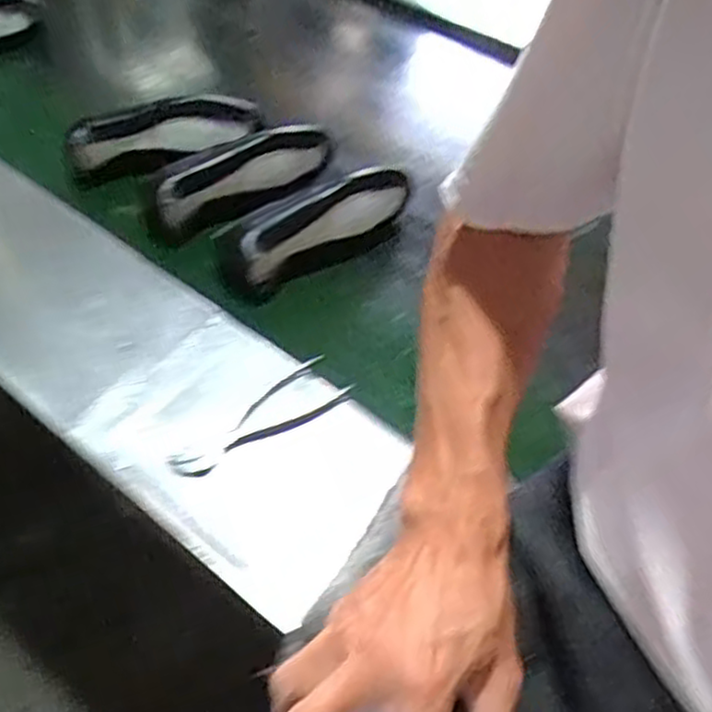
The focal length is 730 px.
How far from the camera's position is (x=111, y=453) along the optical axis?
0.692m

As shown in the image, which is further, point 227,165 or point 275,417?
point 227,165

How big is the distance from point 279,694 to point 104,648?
1.035m

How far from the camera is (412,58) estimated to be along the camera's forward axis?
1199 millimetres

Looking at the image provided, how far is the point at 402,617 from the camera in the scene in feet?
1.215

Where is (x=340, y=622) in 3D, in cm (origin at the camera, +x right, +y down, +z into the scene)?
(-0.9, 14.4, 38.8)

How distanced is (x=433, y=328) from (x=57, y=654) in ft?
3.661

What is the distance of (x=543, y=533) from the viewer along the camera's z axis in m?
0.477

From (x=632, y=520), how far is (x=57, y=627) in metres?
1.152

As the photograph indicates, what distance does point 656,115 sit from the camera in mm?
304

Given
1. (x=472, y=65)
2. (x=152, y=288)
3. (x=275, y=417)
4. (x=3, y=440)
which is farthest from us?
(x=472, y=65)

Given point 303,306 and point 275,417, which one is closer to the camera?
point 275,417

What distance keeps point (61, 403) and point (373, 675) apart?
0.515 metres

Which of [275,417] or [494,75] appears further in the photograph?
[494,75]

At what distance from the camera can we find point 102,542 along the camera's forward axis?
4.070ft

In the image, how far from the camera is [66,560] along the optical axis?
1222 mm

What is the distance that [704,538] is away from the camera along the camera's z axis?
351 millimetres

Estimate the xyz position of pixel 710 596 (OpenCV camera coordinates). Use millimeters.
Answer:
(172, 117, 363)

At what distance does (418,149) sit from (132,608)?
3.076 feet

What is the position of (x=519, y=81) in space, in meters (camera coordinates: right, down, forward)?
(0.078, -0.133, 0.368)

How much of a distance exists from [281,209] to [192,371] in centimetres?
24.6

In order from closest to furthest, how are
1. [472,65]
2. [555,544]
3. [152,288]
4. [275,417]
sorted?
1. [555,544]
2. [275,417]
3. [152,288]
4. [472,65]

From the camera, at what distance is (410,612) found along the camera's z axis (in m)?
0.372
